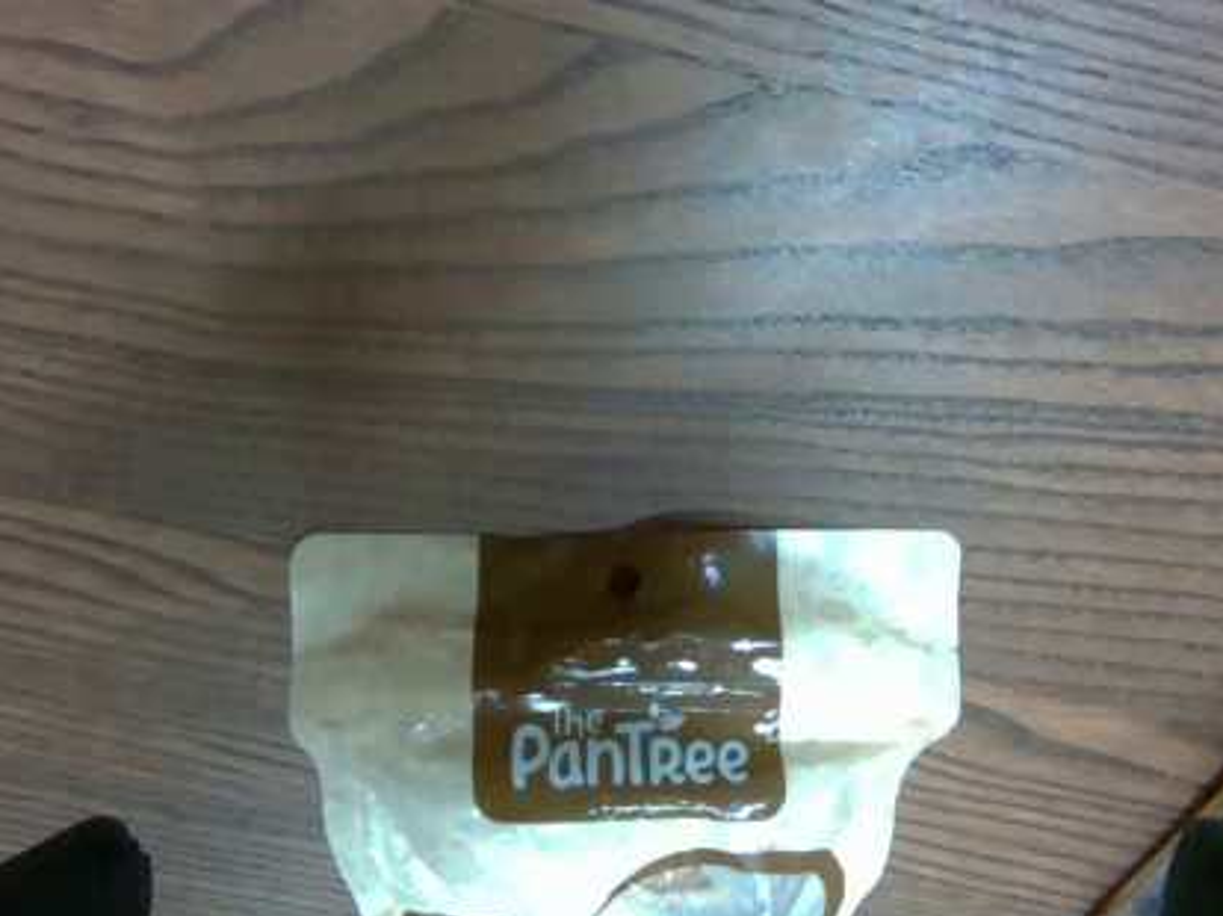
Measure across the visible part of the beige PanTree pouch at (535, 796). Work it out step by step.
Real size ~ 13.8 cm
Edges: (323, 796), (896, 796)
Apparent size = 896 - 323 = 573 px
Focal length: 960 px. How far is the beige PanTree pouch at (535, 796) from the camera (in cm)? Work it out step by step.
Distance from the camera = focal length * real size / apparent size = 960 * 13.8 / 573 = 23.1 cm
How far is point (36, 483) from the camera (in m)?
0.221
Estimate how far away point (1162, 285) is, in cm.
20.9
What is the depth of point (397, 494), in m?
0.222
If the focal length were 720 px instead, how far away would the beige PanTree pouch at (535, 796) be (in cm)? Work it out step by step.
Distance from the camera = focal length * real size / apparent size = 720 * 13.8 / 573 = 17.3 cm
